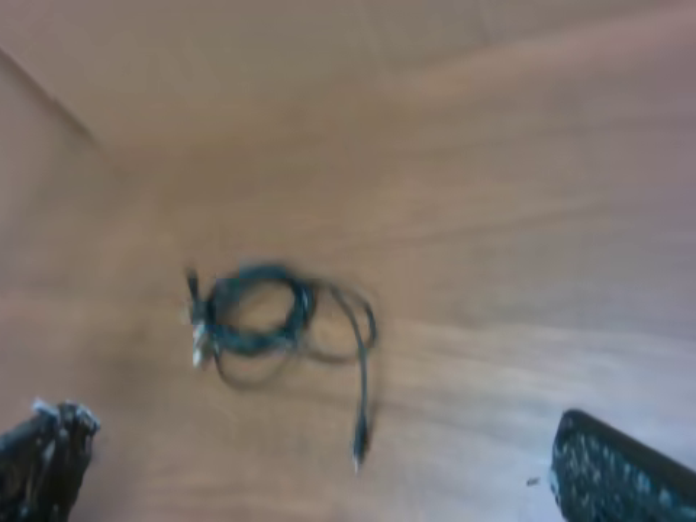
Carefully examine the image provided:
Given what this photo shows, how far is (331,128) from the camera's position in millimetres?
622

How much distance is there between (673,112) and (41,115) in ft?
3.544

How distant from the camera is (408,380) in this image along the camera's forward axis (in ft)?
1.284

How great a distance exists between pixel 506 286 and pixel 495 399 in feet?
0.315

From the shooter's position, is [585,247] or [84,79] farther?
[84,79]

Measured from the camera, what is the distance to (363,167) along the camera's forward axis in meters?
0.554

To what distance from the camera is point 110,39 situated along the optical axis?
0.733 metres

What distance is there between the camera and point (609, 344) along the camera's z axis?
34.2 cm

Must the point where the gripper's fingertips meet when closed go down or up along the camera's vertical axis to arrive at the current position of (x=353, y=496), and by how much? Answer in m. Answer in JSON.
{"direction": "down", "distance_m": 0.146}

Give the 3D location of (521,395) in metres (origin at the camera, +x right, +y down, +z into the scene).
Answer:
(0.126, 0.098, 0.349)

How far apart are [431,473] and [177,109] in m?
0.750

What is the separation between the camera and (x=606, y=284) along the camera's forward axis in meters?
0.365

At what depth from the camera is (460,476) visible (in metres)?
0.337

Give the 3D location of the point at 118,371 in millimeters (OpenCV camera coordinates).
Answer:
(-274, 132, 546)

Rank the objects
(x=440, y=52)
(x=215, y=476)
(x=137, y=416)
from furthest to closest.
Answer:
(x=440, y=52)
(x=137, y=416)
(x=215, y=476)

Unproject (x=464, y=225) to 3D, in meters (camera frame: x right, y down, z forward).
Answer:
(0.110, -0.034, 0.449)

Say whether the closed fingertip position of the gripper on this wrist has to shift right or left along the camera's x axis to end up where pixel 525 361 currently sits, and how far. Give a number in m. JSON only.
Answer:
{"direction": "right", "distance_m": 0.138}

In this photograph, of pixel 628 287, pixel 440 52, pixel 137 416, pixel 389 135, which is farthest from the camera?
pixel 440 52

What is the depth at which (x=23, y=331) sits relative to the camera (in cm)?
68.3

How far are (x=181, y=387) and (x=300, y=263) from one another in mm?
183

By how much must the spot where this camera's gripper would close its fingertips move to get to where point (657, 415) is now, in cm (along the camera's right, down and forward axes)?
(20.2, 6.5, 21.3)

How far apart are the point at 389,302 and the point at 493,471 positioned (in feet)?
0.546

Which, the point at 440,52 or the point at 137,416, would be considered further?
the point at 440,52

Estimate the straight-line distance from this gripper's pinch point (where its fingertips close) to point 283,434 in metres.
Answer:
0.344

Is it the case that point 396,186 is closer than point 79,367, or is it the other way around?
point 396,186

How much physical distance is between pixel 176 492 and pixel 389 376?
0.746ft

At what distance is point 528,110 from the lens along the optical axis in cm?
49.2
